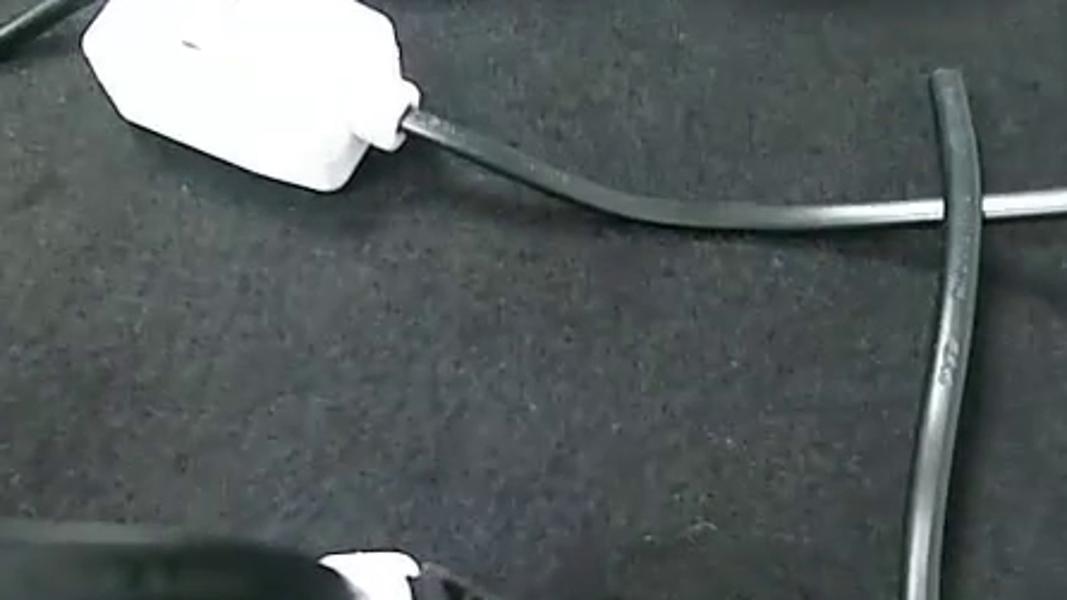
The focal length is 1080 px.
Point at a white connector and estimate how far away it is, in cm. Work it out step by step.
Location: (218, 49)
Endpoints: (106, 5), (397, 121)
Apparent size = √((397 - 106)² + (121 - 5)²) = 313 px
Physical size ≈ 5.5 cm
Distance from the camera = focal length · physical size / apparent size = 1080 · 5.5 / 313 = 19.0 cm
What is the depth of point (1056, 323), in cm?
17.0
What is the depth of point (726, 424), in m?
0.17
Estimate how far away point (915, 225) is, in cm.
17.8
